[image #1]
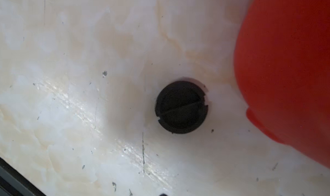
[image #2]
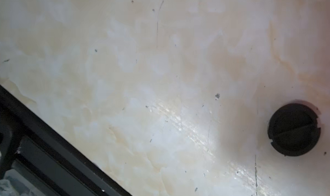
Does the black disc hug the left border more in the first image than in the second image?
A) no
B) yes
B
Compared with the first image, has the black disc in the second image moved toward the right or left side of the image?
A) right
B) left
A
